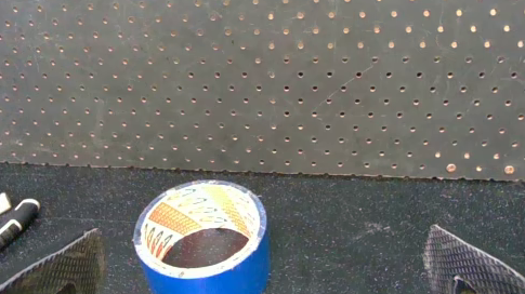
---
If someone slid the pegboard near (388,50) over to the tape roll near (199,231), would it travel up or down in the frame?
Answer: down
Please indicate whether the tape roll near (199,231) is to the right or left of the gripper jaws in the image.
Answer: left
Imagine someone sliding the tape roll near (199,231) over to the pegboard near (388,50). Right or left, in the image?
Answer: right
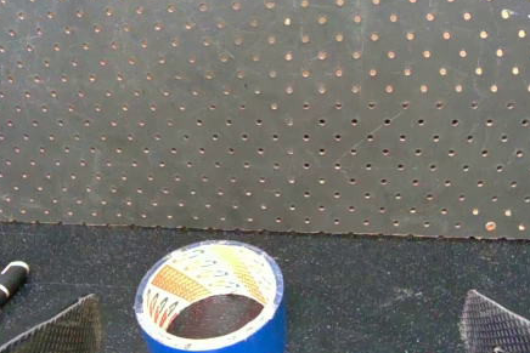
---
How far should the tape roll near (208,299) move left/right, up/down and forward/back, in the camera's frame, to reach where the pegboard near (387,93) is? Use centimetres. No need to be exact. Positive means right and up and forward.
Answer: (14, 16, 0)
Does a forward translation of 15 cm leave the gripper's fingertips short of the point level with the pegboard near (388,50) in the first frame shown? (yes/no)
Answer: yes
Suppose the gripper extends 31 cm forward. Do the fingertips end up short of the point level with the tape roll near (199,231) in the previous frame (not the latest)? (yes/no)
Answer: no
